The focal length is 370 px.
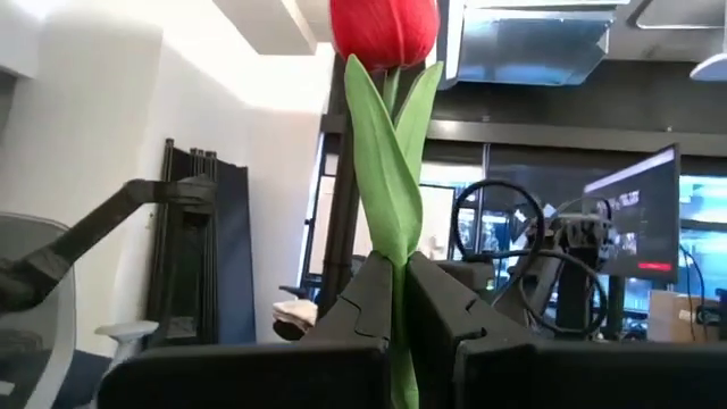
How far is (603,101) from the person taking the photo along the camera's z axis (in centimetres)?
333.9

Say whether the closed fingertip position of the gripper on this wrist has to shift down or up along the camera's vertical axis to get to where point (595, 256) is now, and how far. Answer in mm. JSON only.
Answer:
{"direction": "down", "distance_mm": 46}

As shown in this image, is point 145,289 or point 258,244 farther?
point 258,244

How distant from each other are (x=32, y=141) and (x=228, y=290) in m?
1.780

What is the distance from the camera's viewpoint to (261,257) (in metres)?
3.415

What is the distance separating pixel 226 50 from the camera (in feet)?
11.577

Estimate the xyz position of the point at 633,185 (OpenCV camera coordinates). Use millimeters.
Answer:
(713, -53, 1004)

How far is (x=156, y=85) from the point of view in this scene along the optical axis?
269.0 centimetres

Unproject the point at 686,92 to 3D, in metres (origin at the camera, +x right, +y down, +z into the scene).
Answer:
(2.779, -0.995, 3.250)

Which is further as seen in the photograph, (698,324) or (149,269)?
(149,269)

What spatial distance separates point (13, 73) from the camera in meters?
2.657

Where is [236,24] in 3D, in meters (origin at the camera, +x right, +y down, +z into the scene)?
(-1.249, -1.670, 3.405)

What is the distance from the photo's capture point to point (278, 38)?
349.6 cm

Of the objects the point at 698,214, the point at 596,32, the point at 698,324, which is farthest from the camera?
the point at 698,214

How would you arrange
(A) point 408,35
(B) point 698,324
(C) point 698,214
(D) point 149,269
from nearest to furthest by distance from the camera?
(A) point 408,35, (B) point 698,324, (D) point 149,269, (C) point 698,214

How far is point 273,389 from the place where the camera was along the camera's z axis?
0.037 meters

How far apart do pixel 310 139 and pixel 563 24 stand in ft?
7.370

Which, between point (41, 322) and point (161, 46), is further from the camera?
point (161, 46)

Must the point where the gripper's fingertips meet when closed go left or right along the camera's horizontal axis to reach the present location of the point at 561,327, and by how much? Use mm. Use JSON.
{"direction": "right", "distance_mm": 244}

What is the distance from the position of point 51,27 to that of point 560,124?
4.239 meters

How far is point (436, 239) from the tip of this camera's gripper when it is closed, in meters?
3.170

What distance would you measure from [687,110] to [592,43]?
1.388 m

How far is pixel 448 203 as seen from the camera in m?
3.258

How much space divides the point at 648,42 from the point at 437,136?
189.0 centimetres

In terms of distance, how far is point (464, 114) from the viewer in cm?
350.3

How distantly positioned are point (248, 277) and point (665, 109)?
3.983m

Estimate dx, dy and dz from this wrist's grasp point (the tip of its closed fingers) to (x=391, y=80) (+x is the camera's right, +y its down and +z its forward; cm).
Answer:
(-0.4, -5.9, 1.0)
